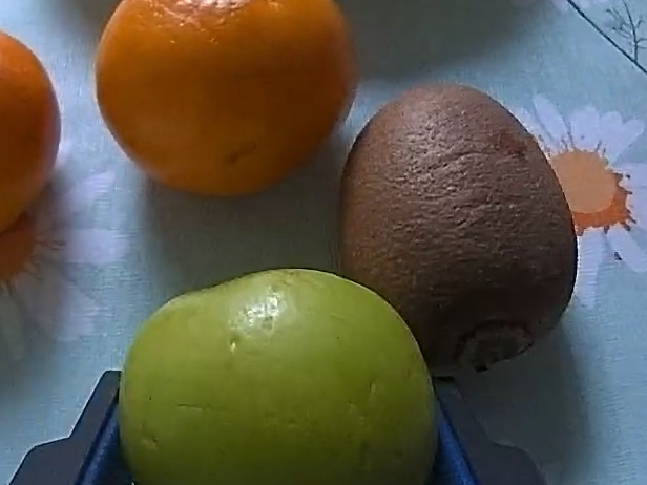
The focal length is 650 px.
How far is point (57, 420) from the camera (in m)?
0.129
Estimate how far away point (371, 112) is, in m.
0.174
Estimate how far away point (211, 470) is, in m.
0.085
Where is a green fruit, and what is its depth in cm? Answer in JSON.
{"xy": [276, 398], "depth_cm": 8.5}
